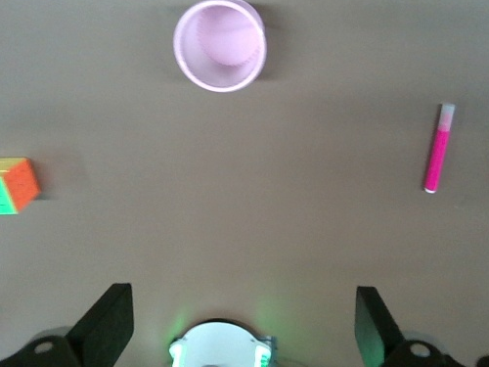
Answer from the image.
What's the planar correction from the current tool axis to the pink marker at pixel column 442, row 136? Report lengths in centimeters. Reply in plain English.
The sideways and vertical offset from the gripper's axis to the pink marker at pixel column 442, row 136 is 24.6 cm right and 7.1 cm up.

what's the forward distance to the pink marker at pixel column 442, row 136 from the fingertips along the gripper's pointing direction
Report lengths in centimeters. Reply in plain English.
Moving straight along its axis, the tool tip reaches the level of the pink marker at pixel column 442, row 136 after 35.4 cm.

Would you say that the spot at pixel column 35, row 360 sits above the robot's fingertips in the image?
No.

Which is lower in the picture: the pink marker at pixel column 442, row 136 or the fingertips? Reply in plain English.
In the picture, the fingertips appear lower than the pink marker at pixel column 442, row 136.

